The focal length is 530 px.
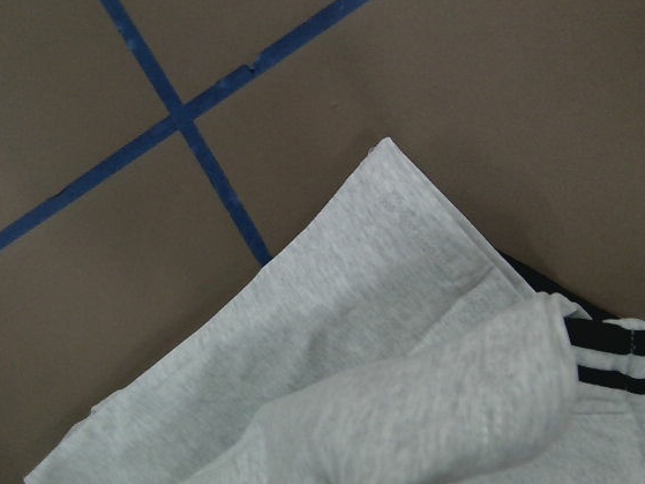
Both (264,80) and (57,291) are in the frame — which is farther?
(57,291)

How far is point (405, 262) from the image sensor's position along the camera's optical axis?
26.5cm

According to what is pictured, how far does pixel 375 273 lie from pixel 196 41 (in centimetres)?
16.1

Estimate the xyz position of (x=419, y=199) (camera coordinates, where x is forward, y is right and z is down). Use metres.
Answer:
(0.257, 0.046, -0.021)

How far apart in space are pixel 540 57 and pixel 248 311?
0.199 m

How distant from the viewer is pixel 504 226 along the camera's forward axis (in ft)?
0.929

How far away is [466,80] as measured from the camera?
0.902 ft

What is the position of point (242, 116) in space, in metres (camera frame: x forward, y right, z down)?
(0.296, -0.044, -0.070)

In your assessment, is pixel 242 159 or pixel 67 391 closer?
pixel 242 159

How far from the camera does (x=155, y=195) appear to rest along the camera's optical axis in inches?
12.30

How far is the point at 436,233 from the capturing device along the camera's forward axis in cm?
25.9

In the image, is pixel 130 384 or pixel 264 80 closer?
pixel 264 80

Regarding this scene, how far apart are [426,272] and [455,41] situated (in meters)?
0.119

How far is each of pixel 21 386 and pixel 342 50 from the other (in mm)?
295

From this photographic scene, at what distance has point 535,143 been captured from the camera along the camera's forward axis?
0.901 feet

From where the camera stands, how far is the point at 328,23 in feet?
0.920

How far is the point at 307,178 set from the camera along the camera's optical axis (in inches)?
11.68

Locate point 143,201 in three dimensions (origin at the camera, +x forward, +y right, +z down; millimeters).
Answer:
(314, -106, -24)

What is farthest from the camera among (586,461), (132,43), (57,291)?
(57,291)

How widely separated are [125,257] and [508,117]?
232 millimetres

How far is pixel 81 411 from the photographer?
34.5cm

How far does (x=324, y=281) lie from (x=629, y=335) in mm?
143

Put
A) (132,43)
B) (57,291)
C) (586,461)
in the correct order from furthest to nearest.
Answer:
(57,291), (132,43), (586,461)
